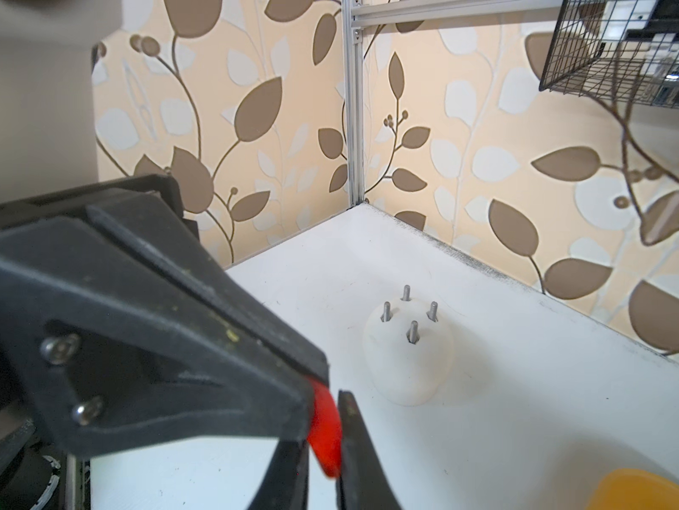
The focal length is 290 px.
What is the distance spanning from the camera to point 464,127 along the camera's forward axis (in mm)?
539

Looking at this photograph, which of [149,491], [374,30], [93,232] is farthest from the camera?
[374,30]

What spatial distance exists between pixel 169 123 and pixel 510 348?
69.3 cm

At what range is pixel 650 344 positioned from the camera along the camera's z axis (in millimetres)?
468

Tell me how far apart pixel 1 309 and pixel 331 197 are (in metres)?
0.800

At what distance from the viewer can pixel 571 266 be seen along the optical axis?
500mm

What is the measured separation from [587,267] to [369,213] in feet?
1.501

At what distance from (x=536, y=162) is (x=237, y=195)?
0.586m

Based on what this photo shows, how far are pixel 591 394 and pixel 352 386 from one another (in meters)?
0.312

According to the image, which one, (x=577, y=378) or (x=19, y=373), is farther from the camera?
(x=577, y=378)

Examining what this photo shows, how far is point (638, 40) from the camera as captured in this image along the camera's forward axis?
0.246m

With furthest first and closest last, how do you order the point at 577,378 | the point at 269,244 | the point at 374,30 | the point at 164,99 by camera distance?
the point at 269,244 > the point at 374,30 > the point at 164,99 > the point at 577,378

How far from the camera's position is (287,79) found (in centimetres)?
61.9

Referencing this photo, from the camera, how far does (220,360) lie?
2.54 inches

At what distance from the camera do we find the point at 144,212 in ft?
0.262

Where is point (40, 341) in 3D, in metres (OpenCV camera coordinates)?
(-0.073, 0.020, 0.065)

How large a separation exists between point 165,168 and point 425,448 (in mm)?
622

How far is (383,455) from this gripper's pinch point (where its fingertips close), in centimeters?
31.9

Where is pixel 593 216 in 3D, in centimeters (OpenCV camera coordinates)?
(37.4, -5.3, 45.0)

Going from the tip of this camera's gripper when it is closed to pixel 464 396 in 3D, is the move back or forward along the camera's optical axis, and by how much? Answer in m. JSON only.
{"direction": "forward", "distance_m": 0.311}

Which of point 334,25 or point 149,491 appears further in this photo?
point 334,25

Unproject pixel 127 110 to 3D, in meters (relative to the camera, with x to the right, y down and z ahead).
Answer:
(-0.375, -0.237, 0.470)

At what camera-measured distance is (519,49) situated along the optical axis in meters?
0.432

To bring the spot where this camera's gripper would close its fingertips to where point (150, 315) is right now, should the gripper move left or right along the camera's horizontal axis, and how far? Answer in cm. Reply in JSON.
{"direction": "left", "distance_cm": 3.7}

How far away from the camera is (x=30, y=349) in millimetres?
66

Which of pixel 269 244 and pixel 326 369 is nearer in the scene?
pixel 326 369

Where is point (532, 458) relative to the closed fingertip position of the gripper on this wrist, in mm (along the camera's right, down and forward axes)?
(226, 169, 254)
